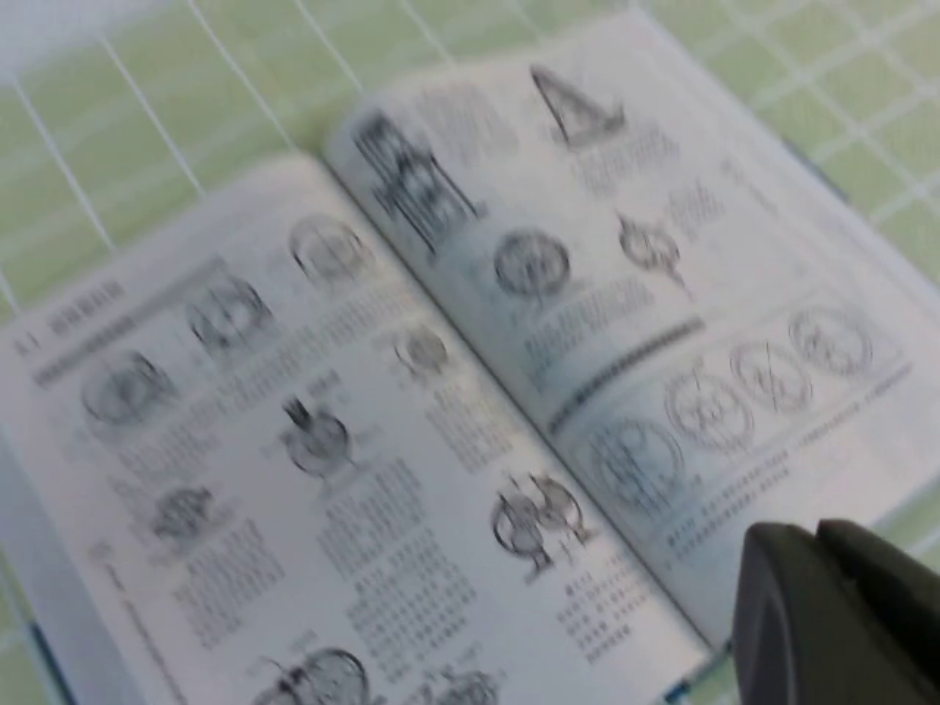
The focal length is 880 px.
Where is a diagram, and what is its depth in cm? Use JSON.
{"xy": [768, 373], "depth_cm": 36.2}
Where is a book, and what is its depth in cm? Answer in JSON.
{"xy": [432, 419], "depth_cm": 35.2}
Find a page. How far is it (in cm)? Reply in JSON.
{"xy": [726, 367], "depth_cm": 36.0}
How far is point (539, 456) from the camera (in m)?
0.35
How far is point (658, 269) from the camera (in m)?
0.39
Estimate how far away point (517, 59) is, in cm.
46.7
